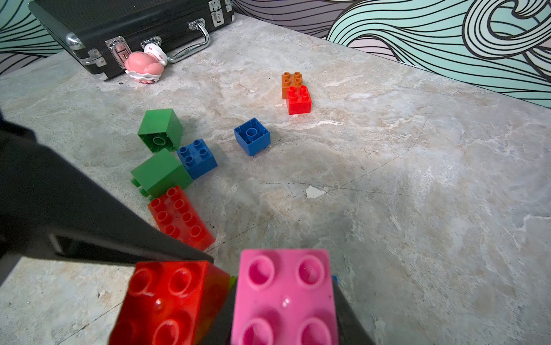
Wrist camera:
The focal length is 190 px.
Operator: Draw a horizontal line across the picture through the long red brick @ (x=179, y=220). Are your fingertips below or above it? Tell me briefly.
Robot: The fingertips appear below the long red brick @ (x=179, y=220) in the picture.
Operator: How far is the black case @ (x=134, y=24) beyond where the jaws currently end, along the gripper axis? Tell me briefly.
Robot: 31.9 centimeters more.
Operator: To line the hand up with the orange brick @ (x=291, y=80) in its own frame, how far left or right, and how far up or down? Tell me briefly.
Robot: It's 1.4 centimeters to the right and 6.9 centimeters up.
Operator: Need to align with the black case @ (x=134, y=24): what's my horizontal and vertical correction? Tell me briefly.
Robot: Roughly 24.5 centimeters to the left and 14.6 centimeters up.
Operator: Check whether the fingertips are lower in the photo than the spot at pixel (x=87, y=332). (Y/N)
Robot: N.
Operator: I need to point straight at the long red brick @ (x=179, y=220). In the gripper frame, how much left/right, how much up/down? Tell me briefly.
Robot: Move 9.5 centimeters to the left and 3.1 centimeters down.
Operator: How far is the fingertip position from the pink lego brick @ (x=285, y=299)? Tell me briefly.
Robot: Around 3.5 centimeters, I'd say.
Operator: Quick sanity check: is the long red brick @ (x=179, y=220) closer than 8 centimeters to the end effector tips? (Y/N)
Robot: N.
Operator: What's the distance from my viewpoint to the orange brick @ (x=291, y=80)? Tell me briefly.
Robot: Its depth is about 30.1 centimeters.
